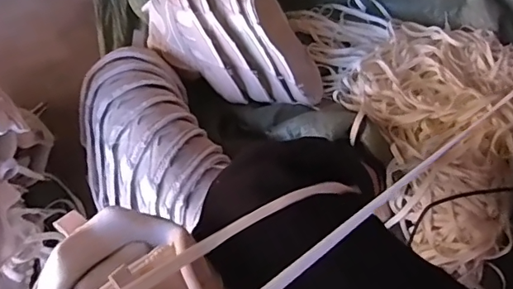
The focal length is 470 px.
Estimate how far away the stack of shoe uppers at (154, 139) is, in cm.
65.4
